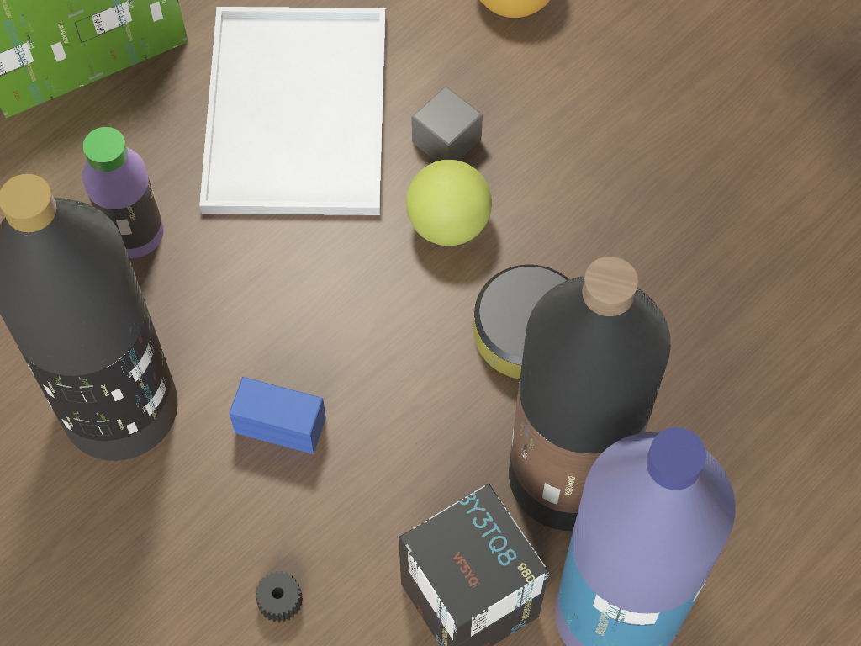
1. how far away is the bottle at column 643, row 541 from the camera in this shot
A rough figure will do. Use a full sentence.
In this image, the depth of the bottle at column 643, row 541 is roughly 35 inches.
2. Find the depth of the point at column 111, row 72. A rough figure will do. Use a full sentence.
Looking through the camera, the point at column 111, row 72 is about 52 inches away.
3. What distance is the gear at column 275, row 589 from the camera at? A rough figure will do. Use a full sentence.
The camera sees the gear at column 275, row 589 at a depth of 44 inches.
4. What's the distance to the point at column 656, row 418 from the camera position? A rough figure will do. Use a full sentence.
The depth of the point at column 656, row 418 is 47 inches.
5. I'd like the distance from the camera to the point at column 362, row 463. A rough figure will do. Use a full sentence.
In this image, the depth of the point at column 362, row 463 is roughly 46 inches.
